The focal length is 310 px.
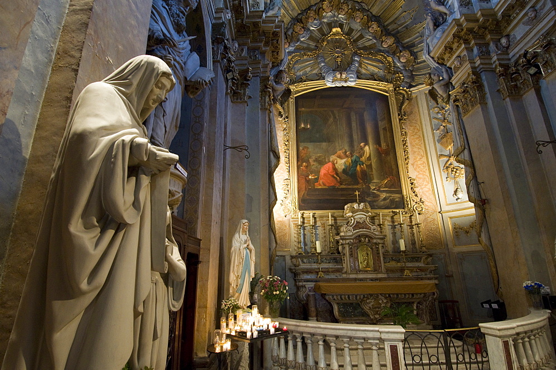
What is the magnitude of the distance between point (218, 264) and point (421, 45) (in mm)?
11265

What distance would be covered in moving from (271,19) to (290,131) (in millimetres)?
4441

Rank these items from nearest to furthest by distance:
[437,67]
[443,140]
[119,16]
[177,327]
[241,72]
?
[119,16]
[177,327]
[241,72]
[437,67]
[443,140]

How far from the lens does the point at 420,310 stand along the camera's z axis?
26.9ft

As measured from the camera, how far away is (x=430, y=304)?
837 cm

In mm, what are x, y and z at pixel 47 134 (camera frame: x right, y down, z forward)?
(-1223, -266, 1636)

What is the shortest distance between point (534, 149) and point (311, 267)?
20.4ft

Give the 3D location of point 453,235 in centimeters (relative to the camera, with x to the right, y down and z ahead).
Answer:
(574, 163, 1006)

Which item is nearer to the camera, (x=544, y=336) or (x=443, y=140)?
(x=544, y=336)

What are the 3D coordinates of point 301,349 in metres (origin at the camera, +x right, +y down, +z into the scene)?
(0.31, 2.23, 4.20)

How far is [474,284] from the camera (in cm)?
938

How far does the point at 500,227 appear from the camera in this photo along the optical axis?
23.4 ft

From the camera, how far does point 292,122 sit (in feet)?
38.9

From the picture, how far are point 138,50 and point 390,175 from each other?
1017 centimetres

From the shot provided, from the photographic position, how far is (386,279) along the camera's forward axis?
872cm

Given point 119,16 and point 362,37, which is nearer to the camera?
point 119,16

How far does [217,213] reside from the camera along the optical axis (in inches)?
208

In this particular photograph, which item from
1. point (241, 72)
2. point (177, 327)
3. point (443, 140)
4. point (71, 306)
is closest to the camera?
point (71, 306)

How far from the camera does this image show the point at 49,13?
1781 mm

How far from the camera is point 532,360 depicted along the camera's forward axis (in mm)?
3963

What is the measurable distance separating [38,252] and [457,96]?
981 centimetres

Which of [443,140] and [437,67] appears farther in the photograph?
[443,140]

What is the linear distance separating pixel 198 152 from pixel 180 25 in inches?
72.3
